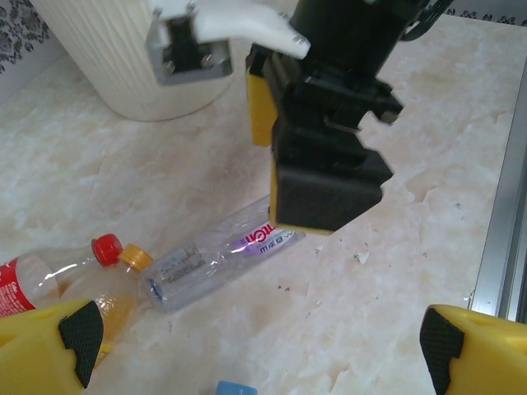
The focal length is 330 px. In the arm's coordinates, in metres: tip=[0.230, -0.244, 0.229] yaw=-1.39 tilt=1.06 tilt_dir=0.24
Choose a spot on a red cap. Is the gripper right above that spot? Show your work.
Red cap: at (107, 247)
Where the gripper would land: (284, 384)
Offset right in the image ≈ -0.167 m
Offset up in the image ≈ 0.113 m
Image right, in the arm's axes = (cos(yaw), sin(yaw)) = (cos(-1.39), sin(-1.39)) = (0.180, -0.984)
Image up, in the arm's axes = (-sin(yaw), cos(yaw)) = (0.984, 0.180)
Move = offset right × image right + offset up × image up = -0.167 × (0.180, -0.984) + 0.113 × (0.984, 0.180) = (0.081, 0.185) m
Target = tip + move = (0.230, -0.244) + (0.081, 0.185) = (0.311, -0.059) m
Distance to move = √(0.081² + 0.185²) = 0.202 m
Lined up (within 0.02 m)? 0.202 ≥ 0.02, so no
